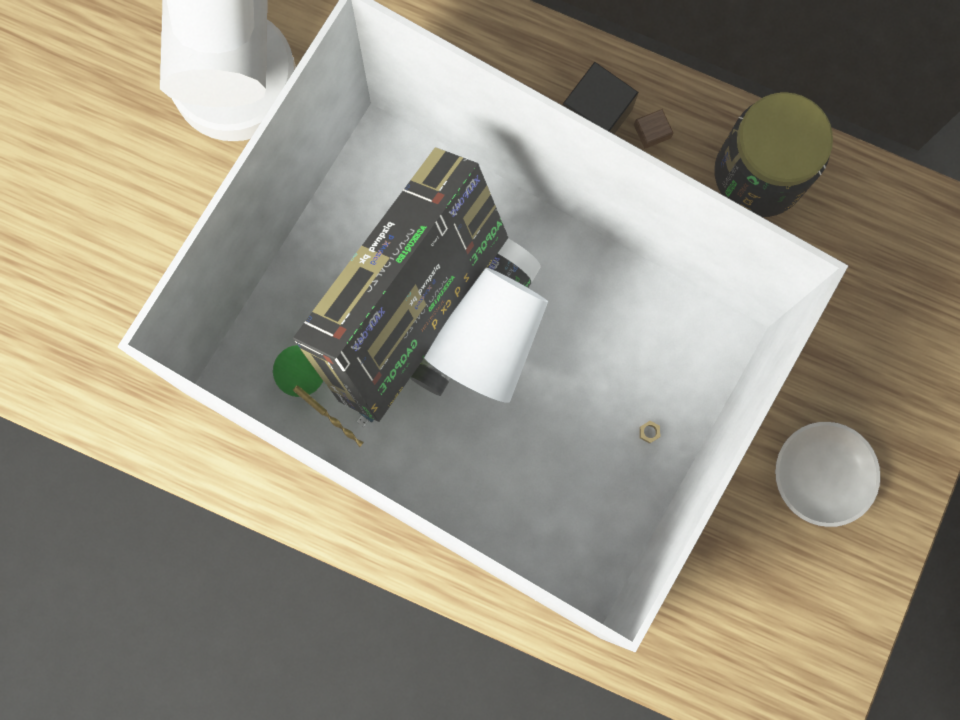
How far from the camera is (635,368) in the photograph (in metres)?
1.128

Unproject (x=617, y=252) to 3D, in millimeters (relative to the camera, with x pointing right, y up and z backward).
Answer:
(117, 92, -1145)

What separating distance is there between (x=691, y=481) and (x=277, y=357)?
347 millimetres

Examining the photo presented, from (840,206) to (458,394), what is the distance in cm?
36.7

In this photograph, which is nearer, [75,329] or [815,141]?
[815,141]

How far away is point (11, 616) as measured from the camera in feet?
5.984

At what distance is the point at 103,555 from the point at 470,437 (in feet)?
2.970

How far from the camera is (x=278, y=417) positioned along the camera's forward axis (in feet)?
3.666

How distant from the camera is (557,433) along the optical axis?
111.8cm

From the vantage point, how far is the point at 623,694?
1088 millimetres

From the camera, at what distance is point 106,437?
1.116 m

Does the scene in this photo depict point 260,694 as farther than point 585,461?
Yes

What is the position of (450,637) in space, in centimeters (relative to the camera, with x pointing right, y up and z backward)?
(-4.0, -37.7, -182.7)

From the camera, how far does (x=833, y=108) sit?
193.7 cm

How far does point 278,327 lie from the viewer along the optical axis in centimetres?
113.0

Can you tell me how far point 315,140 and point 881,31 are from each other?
2.992 ft

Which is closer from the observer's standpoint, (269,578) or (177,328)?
(177,328)
